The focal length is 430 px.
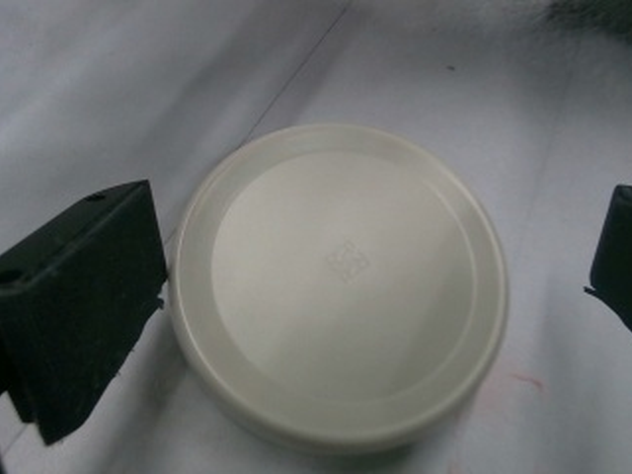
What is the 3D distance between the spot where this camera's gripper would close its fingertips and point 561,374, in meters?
0.071

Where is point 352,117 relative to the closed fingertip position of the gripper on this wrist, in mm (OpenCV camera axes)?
(-1, -36, 37)

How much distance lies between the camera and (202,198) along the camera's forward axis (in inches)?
4.42

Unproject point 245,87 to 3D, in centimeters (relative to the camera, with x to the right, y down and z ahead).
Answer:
(-2.3, -4.9, 14.4)

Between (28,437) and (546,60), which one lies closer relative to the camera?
(28,437)

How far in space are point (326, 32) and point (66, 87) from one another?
0.089 meters

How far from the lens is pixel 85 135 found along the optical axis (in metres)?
0.132

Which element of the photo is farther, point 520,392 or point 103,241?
point 520,392

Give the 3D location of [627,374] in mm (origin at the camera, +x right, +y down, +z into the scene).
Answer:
(90, 40, 116)

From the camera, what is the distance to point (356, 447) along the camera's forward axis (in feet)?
0.298

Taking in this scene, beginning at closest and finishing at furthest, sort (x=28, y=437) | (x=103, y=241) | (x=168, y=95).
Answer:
1. (x=103, y=241)
2. (x=28, y=437)
3. (x=168, y=95)

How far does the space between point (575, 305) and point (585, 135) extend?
71 millimetres

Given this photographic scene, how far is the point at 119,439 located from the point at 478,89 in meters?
0.157

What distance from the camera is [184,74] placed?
0.145 metres

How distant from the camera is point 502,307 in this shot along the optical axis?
0.344 feet

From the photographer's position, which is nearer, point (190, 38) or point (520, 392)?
point (520, 392)

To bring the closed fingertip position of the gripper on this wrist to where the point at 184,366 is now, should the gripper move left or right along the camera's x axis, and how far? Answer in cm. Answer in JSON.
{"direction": "left", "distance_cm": 4.5}

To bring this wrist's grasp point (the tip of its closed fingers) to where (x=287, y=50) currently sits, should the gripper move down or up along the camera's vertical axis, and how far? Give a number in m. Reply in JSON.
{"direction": "up", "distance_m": 0.062}

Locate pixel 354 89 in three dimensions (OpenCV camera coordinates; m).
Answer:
(0.014, -0.051, 0.149)

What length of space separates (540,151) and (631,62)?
0.078 metres

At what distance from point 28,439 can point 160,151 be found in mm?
79

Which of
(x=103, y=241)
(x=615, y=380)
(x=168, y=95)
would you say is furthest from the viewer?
(x=168, y=95)

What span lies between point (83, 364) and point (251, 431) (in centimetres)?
4.4

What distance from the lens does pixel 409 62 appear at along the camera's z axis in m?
0.158

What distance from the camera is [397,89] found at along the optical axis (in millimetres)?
152

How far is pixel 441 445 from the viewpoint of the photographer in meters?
0.104

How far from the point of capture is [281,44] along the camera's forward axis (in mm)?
154
